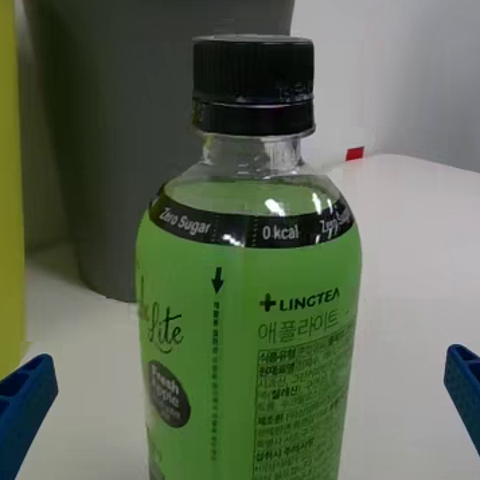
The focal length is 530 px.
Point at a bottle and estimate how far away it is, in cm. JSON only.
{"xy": [246, 288], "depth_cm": 12.2}
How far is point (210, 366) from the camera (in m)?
0.13
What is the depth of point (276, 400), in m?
0.13
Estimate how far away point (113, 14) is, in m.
0.30
